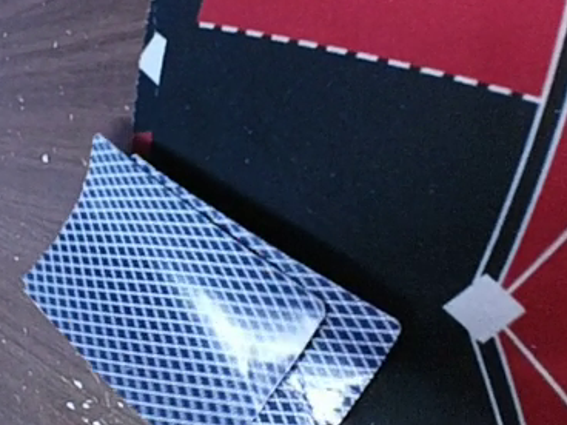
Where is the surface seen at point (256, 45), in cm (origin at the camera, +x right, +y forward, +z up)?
(-0.6, 12.5, 4.1)

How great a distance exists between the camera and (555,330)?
0.328ft

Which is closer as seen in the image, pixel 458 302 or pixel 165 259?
pixel 458 302

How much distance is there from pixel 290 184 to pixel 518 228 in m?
0.05

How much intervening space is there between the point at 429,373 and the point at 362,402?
19 mm

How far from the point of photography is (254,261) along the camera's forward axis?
0.12 metres

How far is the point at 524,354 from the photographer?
0.340 feet

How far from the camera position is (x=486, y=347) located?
108mm

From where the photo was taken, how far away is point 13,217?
18.6cm

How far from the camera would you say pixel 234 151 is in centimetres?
13.1

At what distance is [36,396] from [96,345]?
0.276ft

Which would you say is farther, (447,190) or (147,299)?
(147,299)

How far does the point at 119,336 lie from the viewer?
0.14 m

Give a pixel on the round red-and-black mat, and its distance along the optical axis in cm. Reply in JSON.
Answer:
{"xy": [370, 145], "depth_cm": 11.5}

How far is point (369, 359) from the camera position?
0.380ft

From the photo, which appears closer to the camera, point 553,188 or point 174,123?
point 553,188

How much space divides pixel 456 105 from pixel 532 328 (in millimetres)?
50

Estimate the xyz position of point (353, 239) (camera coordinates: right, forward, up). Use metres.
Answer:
(0.016, 0.119, -0.006)
